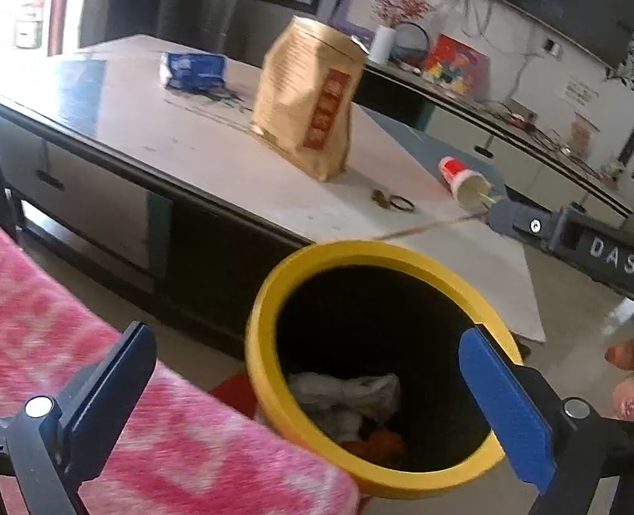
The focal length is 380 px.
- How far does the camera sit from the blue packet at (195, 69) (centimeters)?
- 79.6 centimetres
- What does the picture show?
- An open gripper is over a yellow-rimmed bin with trash inside, beside a pink cloth and a table holding a brown paper bag, a blue packet and a tipped cup.
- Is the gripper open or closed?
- Wide open
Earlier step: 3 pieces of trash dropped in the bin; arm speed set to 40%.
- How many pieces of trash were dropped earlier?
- 3 pieces of trash were dropped in the bin.
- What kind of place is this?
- An indoor room, likely a living room
